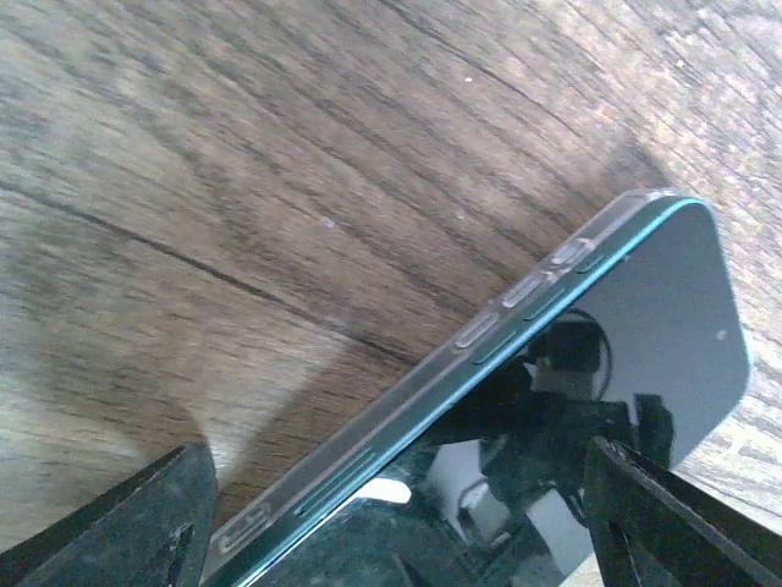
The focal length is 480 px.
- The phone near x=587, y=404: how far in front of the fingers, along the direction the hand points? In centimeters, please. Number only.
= 2.1
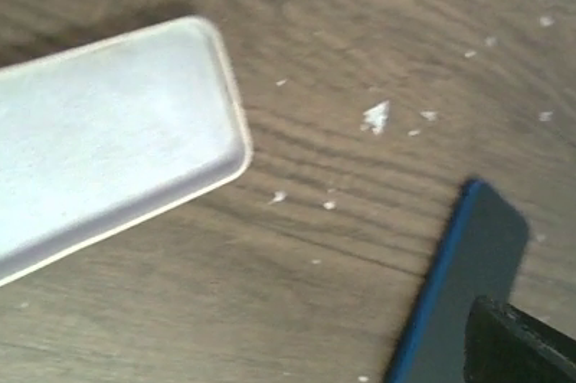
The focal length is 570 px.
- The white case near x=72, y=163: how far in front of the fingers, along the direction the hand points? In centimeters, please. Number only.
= 13.3
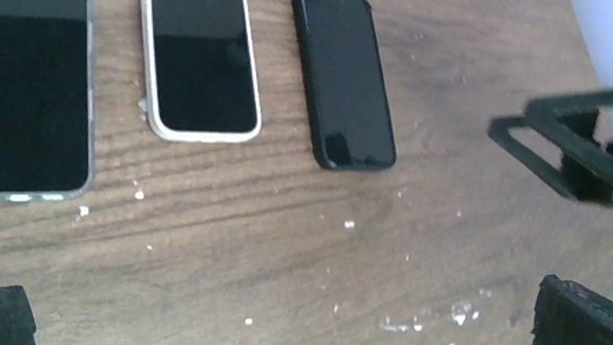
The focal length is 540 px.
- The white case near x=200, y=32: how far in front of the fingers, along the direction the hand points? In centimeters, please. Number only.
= 27.6
